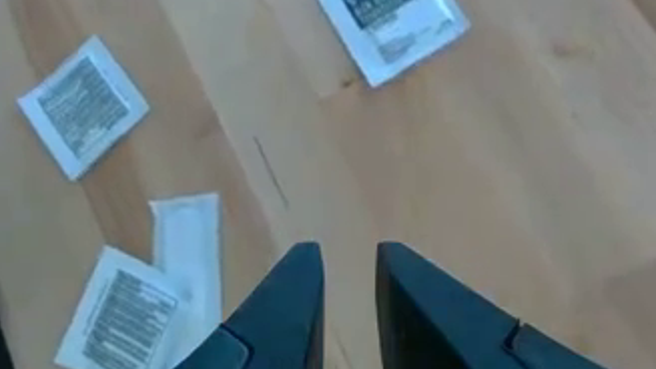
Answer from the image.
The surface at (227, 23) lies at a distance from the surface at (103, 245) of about 0.120 meters.
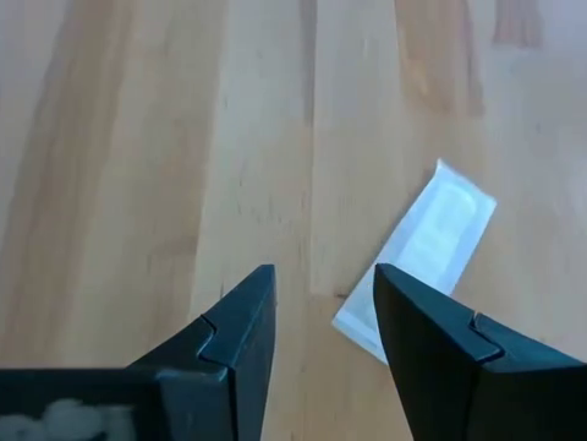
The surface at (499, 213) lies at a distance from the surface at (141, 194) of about 0.157 meters.
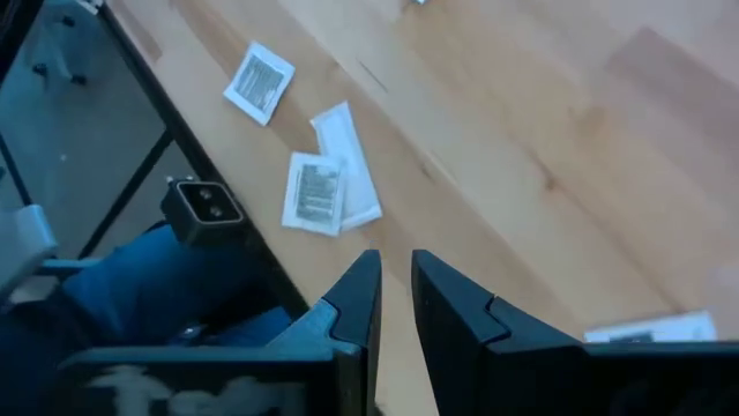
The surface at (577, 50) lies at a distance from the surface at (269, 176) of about 0.229 meters.
